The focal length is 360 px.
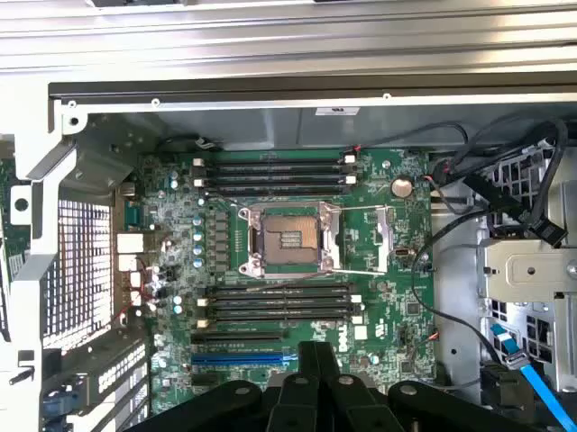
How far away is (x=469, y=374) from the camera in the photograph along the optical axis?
364mm

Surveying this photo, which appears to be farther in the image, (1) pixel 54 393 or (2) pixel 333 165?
(2) pixel 333 165

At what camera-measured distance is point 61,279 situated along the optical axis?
246 millimetres

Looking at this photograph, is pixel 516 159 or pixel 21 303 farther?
pixel 516 159

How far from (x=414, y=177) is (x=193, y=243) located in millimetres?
234

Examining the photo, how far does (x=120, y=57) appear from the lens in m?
0.385

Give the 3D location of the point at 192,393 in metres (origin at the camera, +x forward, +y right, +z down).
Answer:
(0.353, -0.095, 0.174)

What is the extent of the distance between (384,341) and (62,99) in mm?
335

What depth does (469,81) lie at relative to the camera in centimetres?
21.0

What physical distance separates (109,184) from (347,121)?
20.0 centimetres

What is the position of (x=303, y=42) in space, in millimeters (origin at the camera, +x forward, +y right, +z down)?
(382, 17, -192)

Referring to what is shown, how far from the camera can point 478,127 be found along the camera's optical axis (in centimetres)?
27.5

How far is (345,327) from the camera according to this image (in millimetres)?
355

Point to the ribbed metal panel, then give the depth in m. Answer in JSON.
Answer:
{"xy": [288, 37], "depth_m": 0.382}

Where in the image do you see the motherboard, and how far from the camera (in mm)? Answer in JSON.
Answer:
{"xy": [379, 271], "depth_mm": 310}

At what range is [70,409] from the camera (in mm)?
237

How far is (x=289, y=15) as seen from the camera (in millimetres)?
383

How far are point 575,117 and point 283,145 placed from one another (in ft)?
0.770

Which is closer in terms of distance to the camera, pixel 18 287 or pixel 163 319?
pixel 18 287
